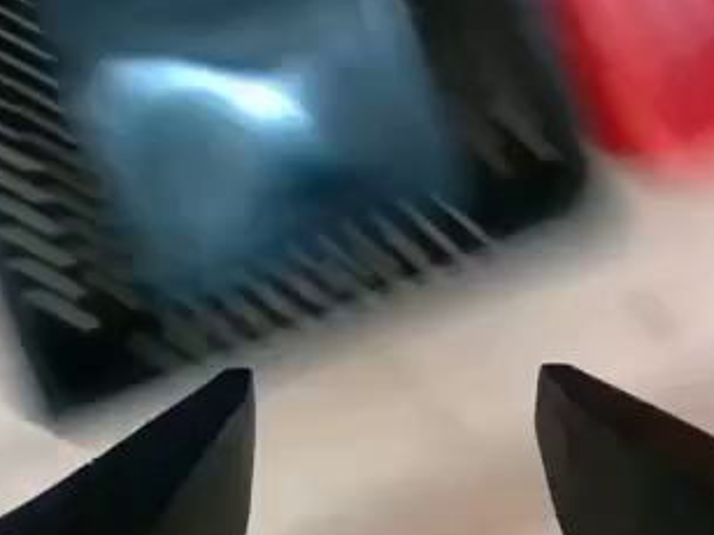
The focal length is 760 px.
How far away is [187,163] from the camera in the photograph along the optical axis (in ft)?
0.694

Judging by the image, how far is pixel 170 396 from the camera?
22.2cm

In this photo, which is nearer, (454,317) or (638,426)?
(638,426)

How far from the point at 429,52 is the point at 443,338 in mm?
89

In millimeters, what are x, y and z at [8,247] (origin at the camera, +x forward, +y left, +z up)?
(202, 96, 5)

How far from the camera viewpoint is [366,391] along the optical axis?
0.800ft

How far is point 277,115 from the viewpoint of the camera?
0.701 feet

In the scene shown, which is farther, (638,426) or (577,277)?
(577,277)

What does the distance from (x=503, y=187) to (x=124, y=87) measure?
11.6 centimetres

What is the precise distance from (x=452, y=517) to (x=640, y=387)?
0.075 meters

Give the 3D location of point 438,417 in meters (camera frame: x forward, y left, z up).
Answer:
(0.246, -0.026, -0.049)

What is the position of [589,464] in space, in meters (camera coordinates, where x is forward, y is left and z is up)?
(0.089, -0.027, -0.023)

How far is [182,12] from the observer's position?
0.672 ft

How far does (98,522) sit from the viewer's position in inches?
2.44

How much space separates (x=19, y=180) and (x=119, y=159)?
27 millimetres

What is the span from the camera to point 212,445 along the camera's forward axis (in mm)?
80

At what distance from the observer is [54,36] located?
0.659 ft

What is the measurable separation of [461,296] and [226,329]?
0.076 metres

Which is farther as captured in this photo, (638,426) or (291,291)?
(291,291)

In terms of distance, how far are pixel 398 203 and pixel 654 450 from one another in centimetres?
15.6

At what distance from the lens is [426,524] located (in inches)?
9.75
